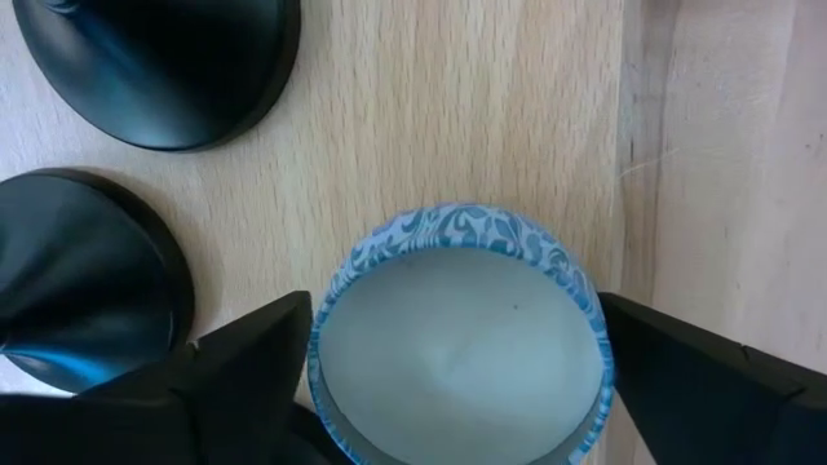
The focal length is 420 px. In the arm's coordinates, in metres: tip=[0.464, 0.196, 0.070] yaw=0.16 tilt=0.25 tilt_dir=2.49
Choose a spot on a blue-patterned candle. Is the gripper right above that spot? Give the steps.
Blue-patterned candle: at (458, 330)
Going straight down, the gripper lands at: (455, 309)
Gap right in the image ≈ 0.002 m
Gap up in the image ≈ 0.002 m
Image right, in the arm's axes = (cos(yaw), sin(yaw)) = (cos(0.16), sin(0.16)) = (0.987, 0.159)
Image up, in the arm's axes = (-sin(yaw), cos(yaw)) = (-0.159, 0.987)
Move = gap right · image right + gap up · image up = 0.002 · (0.987, 0.159) + 0.002 · (-0.159, 0.987) = (0.002, 0.002) m
New position = tip + move = (0.464, 0.196) + (0.002, 0.002) = (0.466, 0.198) m
Distance to move = √(0.002² + 0.002²) = 0.003 m
Lined up (within 0.02 m)? 0.003 < 0.02, so yes
